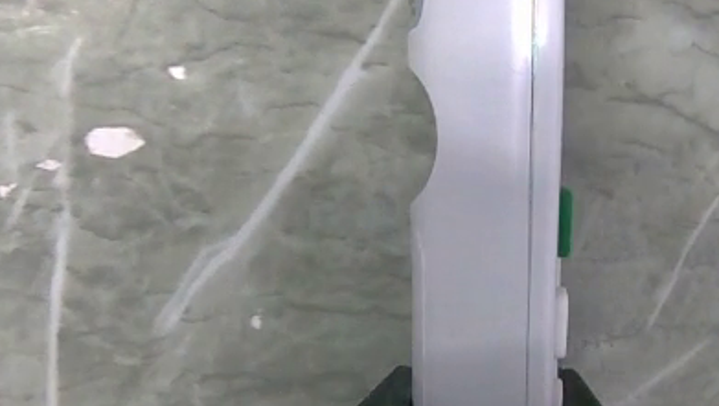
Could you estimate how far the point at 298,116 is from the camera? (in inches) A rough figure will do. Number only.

6

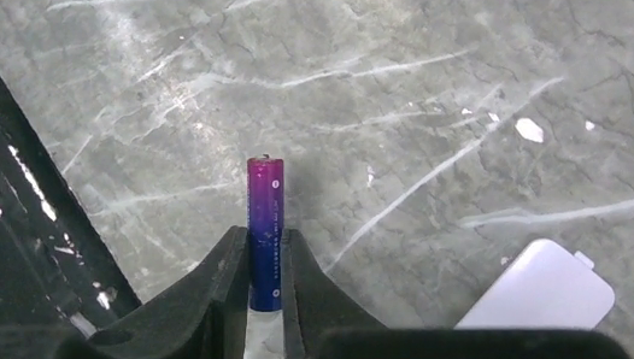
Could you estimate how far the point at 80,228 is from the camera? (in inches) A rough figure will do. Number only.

7

